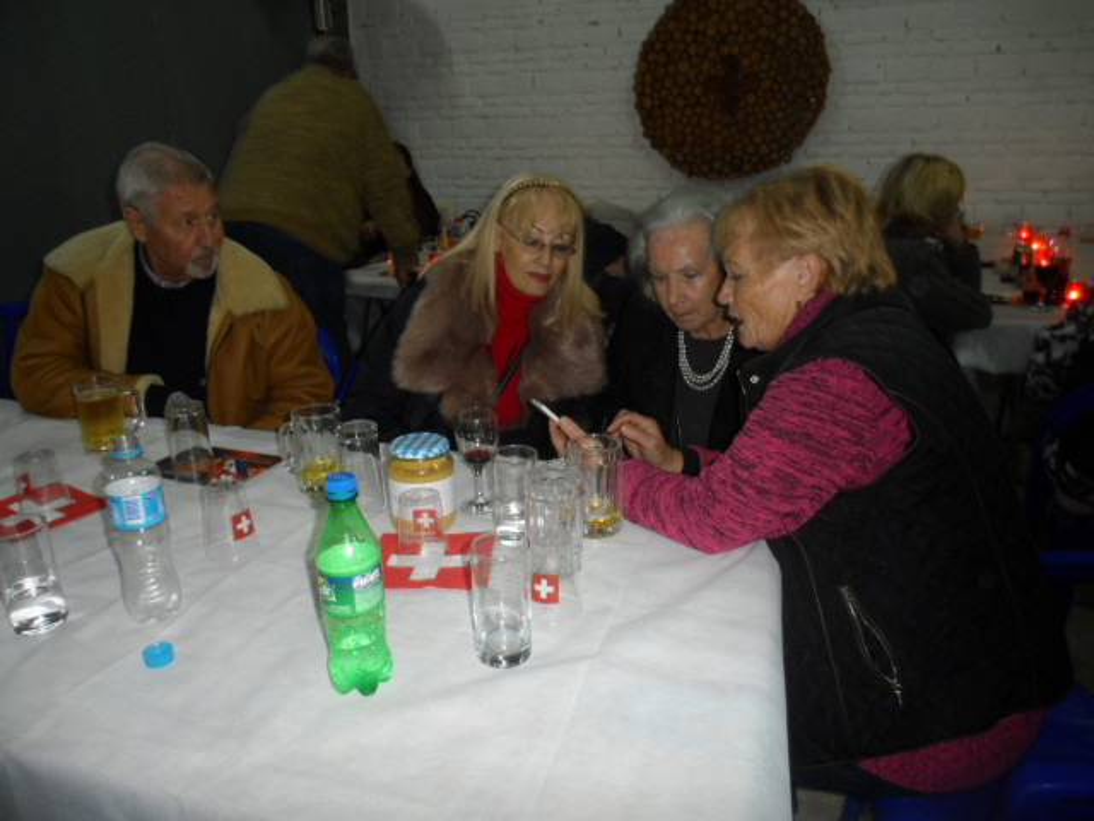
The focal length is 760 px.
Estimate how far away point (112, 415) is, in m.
1.399
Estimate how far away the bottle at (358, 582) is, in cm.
74.3
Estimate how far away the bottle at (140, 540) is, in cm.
86.6
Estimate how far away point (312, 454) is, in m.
1.176
